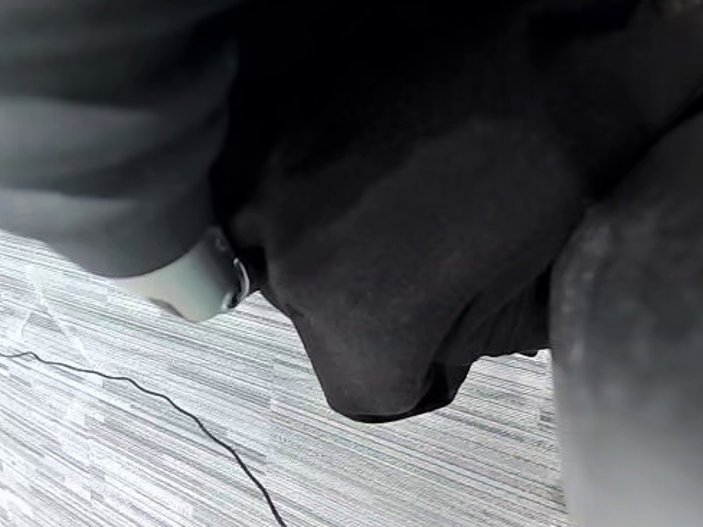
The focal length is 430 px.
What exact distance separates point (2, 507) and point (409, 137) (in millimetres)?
1971

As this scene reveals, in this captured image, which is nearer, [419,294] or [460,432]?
[419,294]

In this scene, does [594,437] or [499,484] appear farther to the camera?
[499,484]

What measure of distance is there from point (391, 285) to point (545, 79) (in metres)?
0.05

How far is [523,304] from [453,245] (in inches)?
1.26

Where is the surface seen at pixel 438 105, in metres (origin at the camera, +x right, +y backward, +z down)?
(0.018, -0.091, -0.032)

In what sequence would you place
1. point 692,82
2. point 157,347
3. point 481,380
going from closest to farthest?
point 692,82, point 481,380, point 157,347

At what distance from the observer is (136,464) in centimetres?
103.5

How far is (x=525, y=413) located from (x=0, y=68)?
2.364 ft

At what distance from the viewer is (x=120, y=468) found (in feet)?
3.50

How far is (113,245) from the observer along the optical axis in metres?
0.10

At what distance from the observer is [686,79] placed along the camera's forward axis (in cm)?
9.2

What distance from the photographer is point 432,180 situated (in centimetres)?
9.5

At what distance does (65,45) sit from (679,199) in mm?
131

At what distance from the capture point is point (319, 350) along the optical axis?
0.11m

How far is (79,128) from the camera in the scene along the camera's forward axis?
7.0cm

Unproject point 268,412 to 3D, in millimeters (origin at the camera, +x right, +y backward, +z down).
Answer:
(-168, -866, 303)

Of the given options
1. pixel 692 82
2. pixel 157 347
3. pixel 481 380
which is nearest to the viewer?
pixel 692 82

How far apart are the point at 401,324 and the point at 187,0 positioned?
76mm

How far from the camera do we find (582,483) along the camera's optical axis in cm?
12.2

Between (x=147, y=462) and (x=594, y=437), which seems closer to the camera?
(x=594, y=437)

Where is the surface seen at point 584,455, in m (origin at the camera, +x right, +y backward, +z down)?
(0.064, -0.122, 0.053)

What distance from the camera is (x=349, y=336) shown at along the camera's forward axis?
0.350ft
